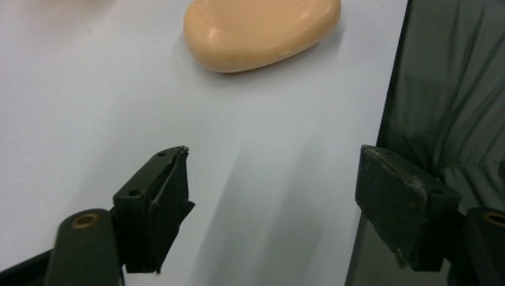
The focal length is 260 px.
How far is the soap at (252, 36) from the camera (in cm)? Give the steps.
True size ≈ 8.1 cm
Endpoints: (185, 36), (325, 36)
Size in the image = 325 − 185 = 140 px
Depth = focal length × true size / size in the image = 260 × 8.1 / 140 = 15.0 cm
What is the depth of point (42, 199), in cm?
14.3
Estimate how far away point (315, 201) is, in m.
0.131
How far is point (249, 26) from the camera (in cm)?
14.1
